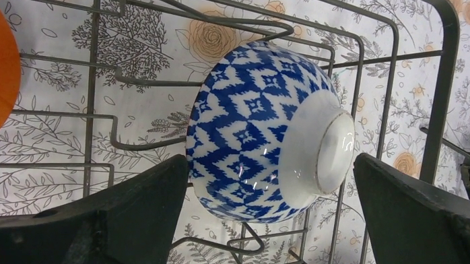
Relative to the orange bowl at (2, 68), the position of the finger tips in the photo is lower.
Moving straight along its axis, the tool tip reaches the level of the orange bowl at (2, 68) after 2.8 cm.
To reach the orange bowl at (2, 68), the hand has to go left.
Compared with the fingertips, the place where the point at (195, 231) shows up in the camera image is lower.
